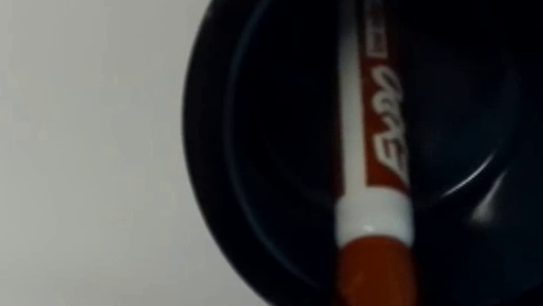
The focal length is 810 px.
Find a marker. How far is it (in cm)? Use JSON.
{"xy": [377, 288], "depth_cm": 16.0}
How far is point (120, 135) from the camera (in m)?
0.257
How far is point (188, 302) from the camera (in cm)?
27.3
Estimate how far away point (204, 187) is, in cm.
17.1
